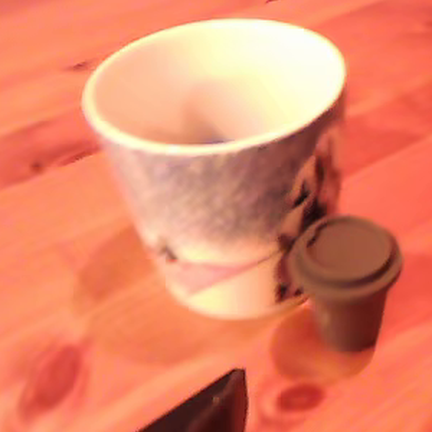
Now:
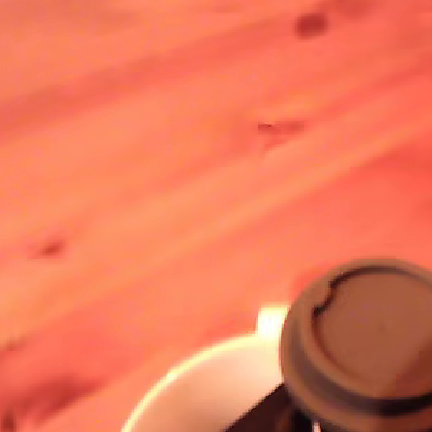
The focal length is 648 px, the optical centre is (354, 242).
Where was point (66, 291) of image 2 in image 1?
hidden
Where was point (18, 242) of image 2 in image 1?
[53, 62]
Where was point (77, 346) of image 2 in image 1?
hidden
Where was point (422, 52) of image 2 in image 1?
out of view
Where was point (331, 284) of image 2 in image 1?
moved
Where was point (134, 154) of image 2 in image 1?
[153, 8]
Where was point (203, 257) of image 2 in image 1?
hidden
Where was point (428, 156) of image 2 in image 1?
[411, 4]
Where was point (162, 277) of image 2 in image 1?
hidden
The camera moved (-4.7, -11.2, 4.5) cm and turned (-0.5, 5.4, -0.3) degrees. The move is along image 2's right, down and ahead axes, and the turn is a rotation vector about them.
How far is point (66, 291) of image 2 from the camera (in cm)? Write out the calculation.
Same point in image 1: hidden, so can't triangulate
Estimated depth: about 30.5 cm
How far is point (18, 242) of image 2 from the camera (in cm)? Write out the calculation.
Same point in image 1: (53, 62)
Lens distortion: small
With the camera's turn undone = (53, 62) rotated by (0.5, -5.4, 0.3) degrees = (-25, 45)
Disparity in y = 45 - 242 = -197 px
Pixels from centre = 45 - 242 = -197 px
Depth = (focal length * move down - pixels from centre * move ahead) / disparity = (648 * (-11.2) - (-197) * 4.5) / (-197) = (-7257.6 - (-886.5)) / (-197) = -6371.1 / (-197) = 32.3 cm
